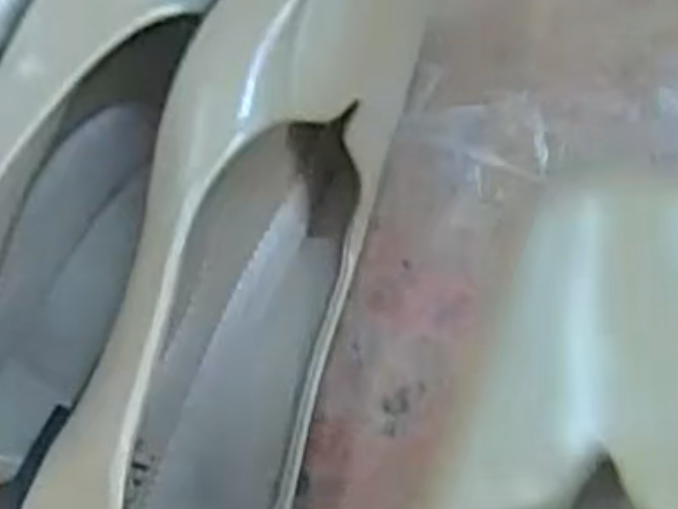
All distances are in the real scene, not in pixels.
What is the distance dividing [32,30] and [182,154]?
62 millimetres

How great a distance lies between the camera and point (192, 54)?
1.040 ft

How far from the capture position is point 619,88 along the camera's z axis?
378 mm

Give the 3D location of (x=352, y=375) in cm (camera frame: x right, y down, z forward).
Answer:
(0.5, 4.0, 36.5)

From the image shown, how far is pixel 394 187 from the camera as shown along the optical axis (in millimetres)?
381

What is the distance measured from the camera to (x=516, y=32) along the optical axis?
0.39 m

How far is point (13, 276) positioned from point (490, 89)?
0.17m

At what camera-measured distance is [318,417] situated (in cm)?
36.3

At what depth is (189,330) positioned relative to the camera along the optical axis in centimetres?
34.8

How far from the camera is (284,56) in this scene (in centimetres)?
31.1

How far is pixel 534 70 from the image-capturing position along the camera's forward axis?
0.38 metres

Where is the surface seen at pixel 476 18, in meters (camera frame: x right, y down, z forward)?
(0.048, -0.081, 0.389)

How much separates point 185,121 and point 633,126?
0.505 feet

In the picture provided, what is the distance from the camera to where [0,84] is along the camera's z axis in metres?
0.33

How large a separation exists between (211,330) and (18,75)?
0.10 m

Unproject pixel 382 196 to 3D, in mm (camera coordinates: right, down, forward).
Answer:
(15, -19, 380)

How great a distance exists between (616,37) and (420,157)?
0.08m
